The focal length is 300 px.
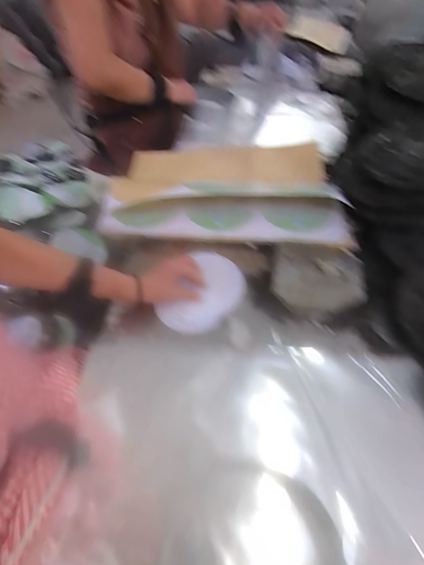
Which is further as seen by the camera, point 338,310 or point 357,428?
point 338,310

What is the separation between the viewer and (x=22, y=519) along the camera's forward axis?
0.280m

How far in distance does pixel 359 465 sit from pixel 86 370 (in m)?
0.387

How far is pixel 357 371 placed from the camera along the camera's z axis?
439 mm

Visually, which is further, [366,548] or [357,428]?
[357,428]

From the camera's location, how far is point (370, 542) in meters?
0.317

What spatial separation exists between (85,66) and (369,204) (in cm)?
73.3

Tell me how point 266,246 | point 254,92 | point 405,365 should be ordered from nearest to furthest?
point 405,365
point 266,246
point 254,92

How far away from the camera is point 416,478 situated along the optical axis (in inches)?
14.13

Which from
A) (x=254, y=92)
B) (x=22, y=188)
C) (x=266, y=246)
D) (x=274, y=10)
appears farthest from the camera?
(x=254, y=92)

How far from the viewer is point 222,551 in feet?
1.074

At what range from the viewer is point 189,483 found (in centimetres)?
37.2

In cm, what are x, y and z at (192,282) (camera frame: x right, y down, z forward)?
(-3.5, 0.0, 51.1)

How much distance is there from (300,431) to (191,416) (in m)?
0.148

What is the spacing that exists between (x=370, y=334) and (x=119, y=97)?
814 millimetres

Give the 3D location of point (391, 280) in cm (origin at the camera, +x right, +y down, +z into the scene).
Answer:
(31.6, -0.3, 51.9)

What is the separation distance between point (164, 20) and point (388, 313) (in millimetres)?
938

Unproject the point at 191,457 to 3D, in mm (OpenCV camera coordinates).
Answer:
(-27, 230, 387)

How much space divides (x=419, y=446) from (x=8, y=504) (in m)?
0.468

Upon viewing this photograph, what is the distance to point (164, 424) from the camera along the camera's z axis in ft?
1.341

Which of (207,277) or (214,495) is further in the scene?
(207,277)

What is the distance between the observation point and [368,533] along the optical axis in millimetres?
323

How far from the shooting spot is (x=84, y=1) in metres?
0.644
